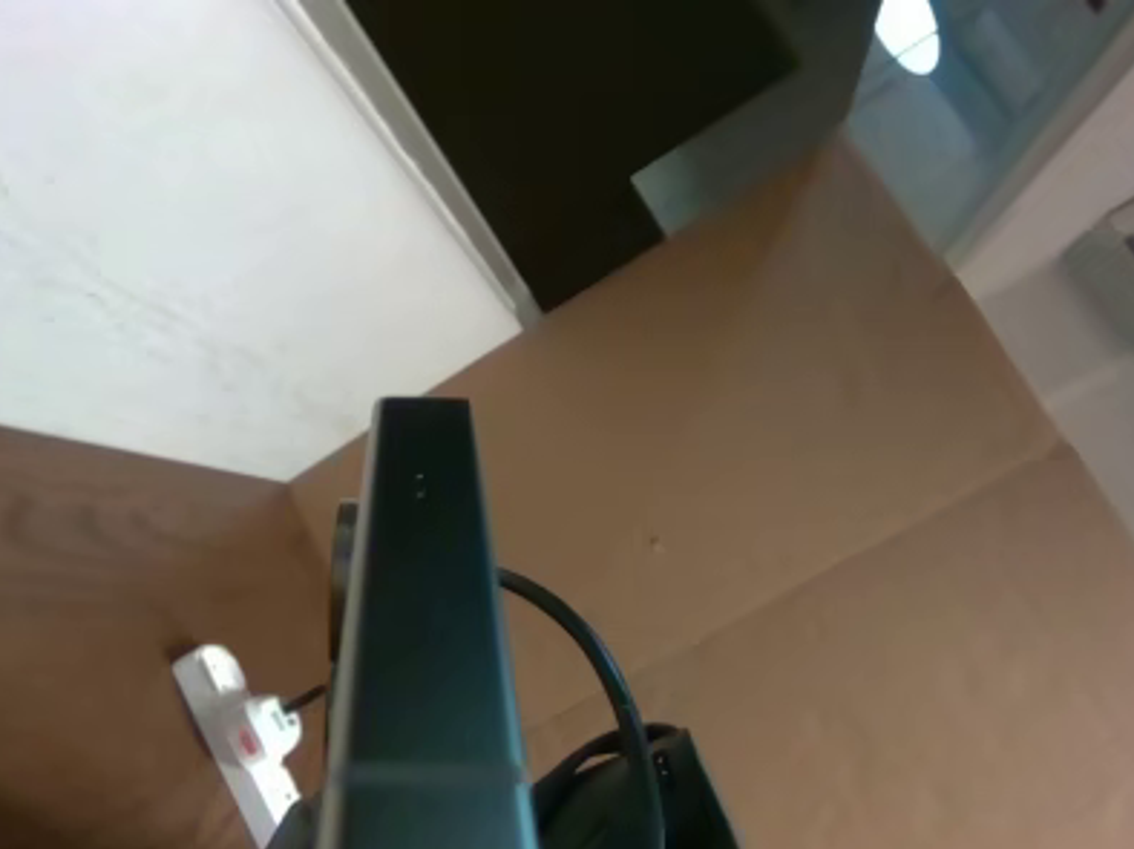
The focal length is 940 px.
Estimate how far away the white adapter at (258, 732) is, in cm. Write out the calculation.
Physical size ≈ 7.1 cm
Edges: (214, 755), (294, 714)
Size in the image = √((294 − 214)² + (755 − 714)²) = 90 px
Distance = focal length × physical size / size in the image = 940 × 7.1 / 90 = 74.2 cm
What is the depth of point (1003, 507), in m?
0.973
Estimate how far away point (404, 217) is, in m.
0.723
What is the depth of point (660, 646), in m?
1.074
